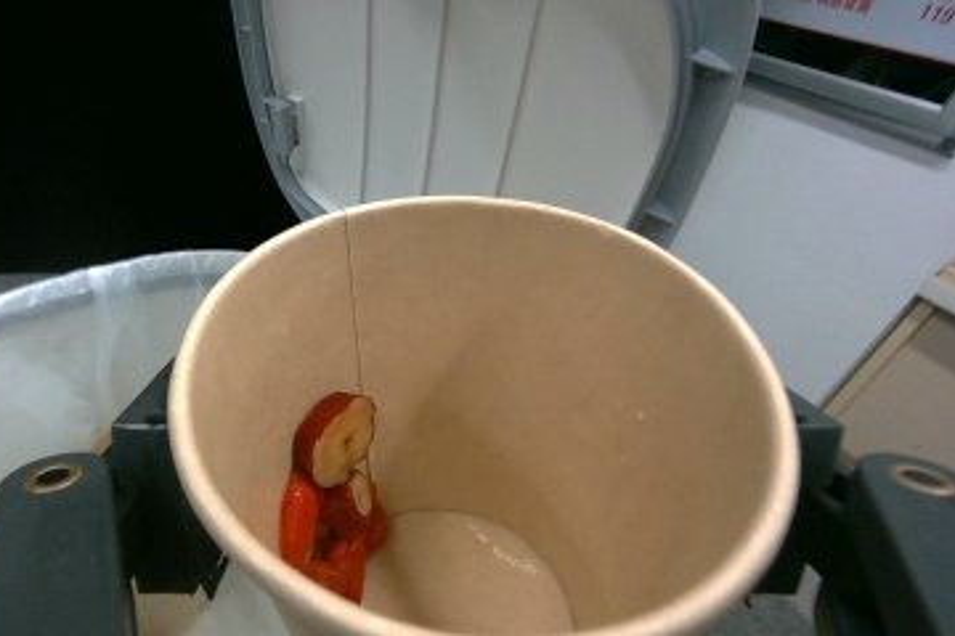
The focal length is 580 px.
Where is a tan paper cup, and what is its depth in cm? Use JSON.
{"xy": [582, 451], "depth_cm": 11.4}
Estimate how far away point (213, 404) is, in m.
0.075
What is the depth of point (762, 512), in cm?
6.0
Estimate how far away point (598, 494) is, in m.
0.110
